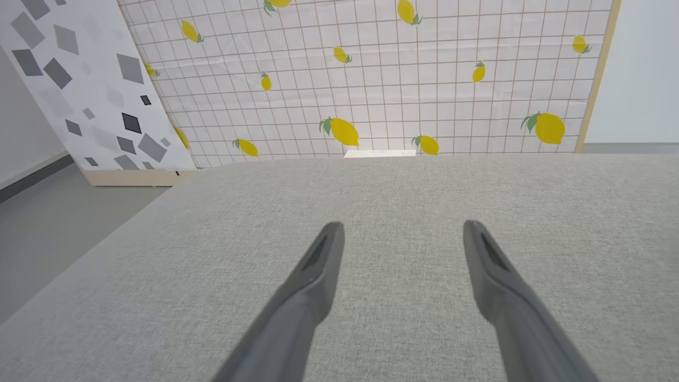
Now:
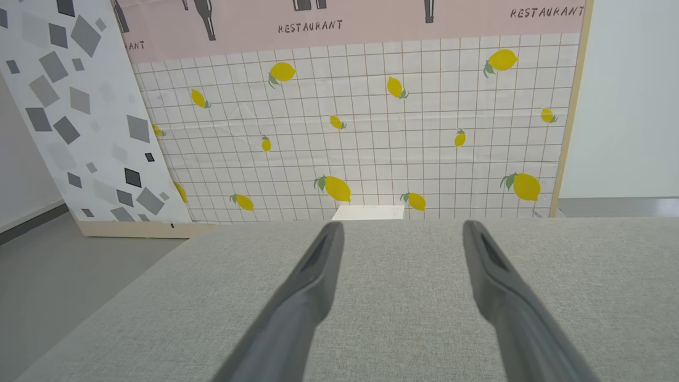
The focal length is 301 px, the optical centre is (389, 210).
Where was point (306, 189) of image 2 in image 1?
[311, 132]
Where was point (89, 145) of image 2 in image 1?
[82, 90]
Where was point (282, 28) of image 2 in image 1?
out of view
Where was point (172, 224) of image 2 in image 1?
[177, 172]
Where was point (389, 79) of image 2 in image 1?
[400, 1]
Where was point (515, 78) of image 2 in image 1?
[545, 0]
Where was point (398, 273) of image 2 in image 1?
[412, 210]
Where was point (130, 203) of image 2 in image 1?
[132, 151]
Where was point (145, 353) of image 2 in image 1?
[133, 295]
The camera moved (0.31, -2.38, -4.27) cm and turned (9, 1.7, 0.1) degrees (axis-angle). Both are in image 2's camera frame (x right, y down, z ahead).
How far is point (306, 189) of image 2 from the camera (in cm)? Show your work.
Match in image 1: (311, 132)
Lens distortion: small
Corrected for the turn = (311, 132) rotated by (-9, -1.7, -0.1) degrees = (304, 181)
Shift in y = 181 − 189 = -8 px, too small to triangulate
Depth by eye ≈ 100.6 cm
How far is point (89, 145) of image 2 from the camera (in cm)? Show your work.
Match in image 1: (82, 90)
Lens distortion: too large to triangulate
Depth by eye ≈ 103.7 cm
